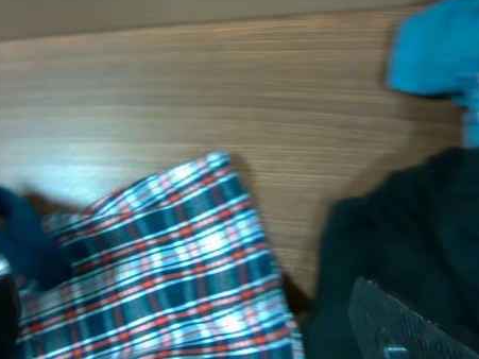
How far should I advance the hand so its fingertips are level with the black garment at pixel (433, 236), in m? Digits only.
0.107
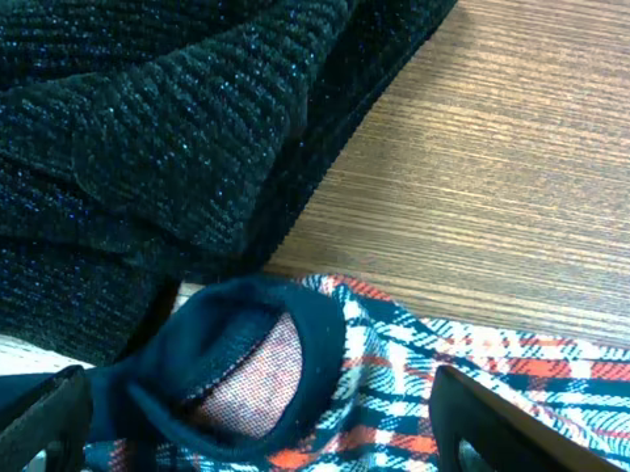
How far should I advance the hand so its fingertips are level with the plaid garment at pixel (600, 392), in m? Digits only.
0.026
